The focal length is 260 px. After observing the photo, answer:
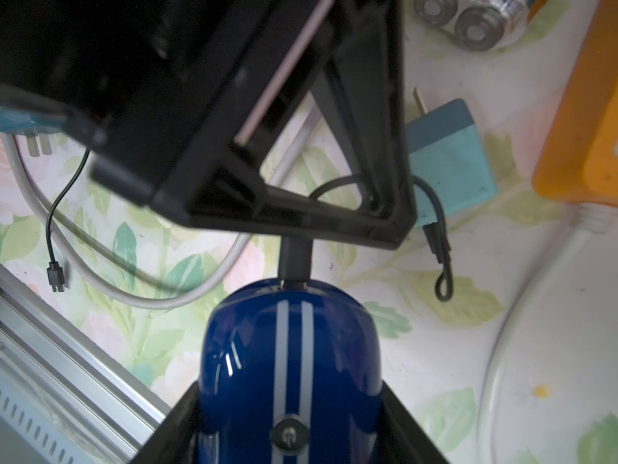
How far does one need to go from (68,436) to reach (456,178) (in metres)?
0.355

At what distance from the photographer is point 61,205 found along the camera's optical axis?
195 millimetres

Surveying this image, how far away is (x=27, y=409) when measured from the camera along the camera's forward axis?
0.715 feet

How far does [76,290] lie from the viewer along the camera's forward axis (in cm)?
20.0

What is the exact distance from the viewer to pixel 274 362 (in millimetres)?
64

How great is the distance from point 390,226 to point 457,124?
0.069 metres

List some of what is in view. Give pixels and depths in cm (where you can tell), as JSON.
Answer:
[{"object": "blue shaver", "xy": [290, 353], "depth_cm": 6.5}, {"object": "black plug", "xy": [294, 256]}]

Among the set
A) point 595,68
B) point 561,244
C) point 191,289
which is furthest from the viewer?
point 191,289

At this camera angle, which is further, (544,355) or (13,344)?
(13,344)

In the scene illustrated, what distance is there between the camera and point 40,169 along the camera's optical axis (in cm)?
19.6

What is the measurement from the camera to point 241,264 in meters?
0.177

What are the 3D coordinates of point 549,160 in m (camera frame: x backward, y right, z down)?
(-0.135, 0.113, -0.031)

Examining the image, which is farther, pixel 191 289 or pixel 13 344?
pixel 13 344

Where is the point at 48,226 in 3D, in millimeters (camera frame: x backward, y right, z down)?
(-190, -205, -4)

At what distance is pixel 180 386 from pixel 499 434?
8.47 inches

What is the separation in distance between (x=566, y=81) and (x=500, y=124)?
0.030 m

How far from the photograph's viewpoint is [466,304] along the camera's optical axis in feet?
0.514

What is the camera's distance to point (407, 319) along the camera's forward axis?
0.163 metres
